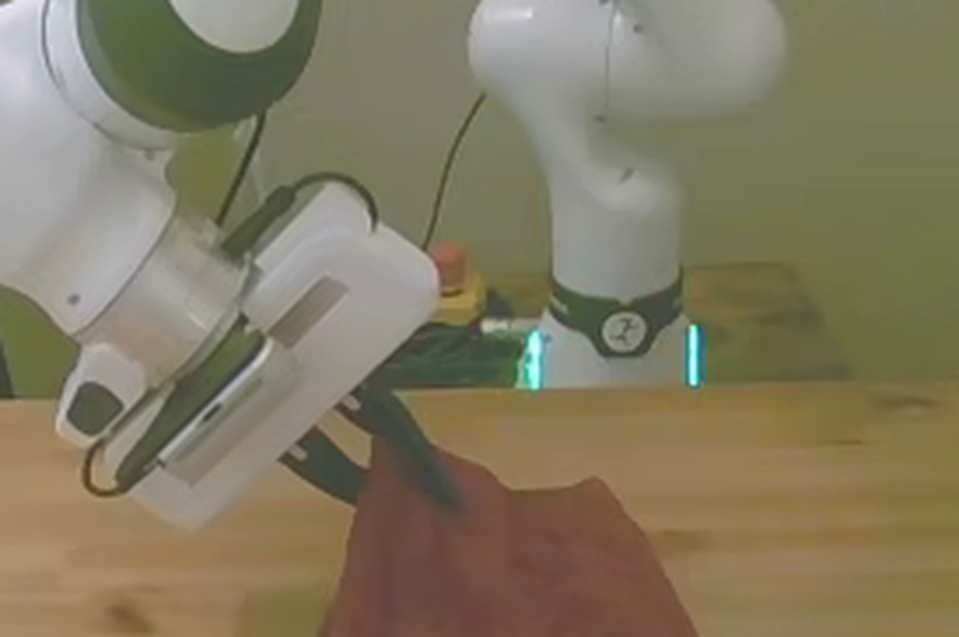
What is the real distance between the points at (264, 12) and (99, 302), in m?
0.15
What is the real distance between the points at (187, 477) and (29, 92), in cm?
21.2
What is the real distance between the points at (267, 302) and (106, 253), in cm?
8.2
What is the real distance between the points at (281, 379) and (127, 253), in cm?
10.5
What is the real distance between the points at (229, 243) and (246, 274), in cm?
1.8
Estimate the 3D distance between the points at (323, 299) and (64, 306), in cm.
12.3
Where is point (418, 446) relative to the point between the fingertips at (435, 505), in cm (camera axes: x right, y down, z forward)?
-1.0, -3.2, -3.2
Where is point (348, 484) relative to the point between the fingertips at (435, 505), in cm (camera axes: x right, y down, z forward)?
-4.8, -1.2, -2.4
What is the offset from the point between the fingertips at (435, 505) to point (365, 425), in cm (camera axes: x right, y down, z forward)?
-3.7, -4.3, -4.7
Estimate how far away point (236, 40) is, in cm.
56.4
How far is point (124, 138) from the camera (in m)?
0.65
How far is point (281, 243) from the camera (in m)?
0.66
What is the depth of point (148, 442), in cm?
72.2
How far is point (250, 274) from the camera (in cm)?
67.2
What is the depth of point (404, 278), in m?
0.67
